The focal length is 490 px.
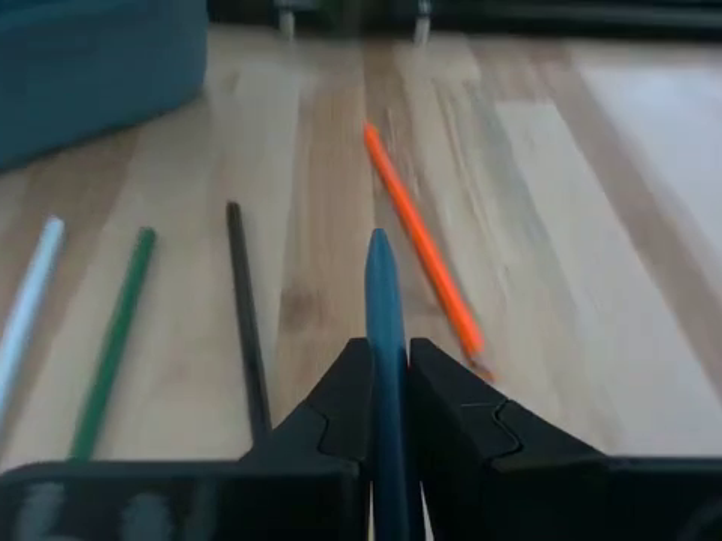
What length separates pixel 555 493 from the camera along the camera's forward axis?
46 mm

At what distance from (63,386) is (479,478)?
6.61 inches

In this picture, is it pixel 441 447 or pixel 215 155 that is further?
pixel 215 155

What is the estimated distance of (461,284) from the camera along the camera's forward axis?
225 millimetres

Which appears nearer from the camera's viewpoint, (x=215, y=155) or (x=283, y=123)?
(x=215, y=155)

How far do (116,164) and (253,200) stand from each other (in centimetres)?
8.2

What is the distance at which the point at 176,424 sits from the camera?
0.555 feet

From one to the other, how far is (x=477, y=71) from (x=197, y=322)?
0.29 m

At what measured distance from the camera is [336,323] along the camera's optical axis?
20.5 cm

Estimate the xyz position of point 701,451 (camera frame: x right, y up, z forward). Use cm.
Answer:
(12.4, -6.6, 18.1)

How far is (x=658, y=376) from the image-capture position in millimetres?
201

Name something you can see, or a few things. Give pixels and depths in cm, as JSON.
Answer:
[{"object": "pale pencil", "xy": [6, 368], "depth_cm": 17.3}, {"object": "green pencil", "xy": [116, 338], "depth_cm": 18.8}, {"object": "bluish pen", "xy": [379, 278], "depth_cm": 11.9}, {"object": "dark pencil", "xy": [247, 325], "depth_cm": 19.7}, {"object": "orange pencil", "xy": [423, 257], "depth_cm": 23.2}]

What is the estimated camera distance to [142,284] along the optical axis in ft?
0.69

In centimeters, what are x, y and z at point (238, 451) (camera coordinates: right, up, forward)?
(-4.2, -6.2, 16.5)

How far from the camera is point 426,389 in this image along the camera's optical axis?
0.278ft

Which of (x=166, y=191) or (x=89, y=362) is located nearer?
(x=89, y=362)

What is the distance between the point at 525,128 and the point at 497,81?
61 millimetres

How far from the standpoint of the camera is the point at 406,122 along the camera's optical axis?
1.027 ft
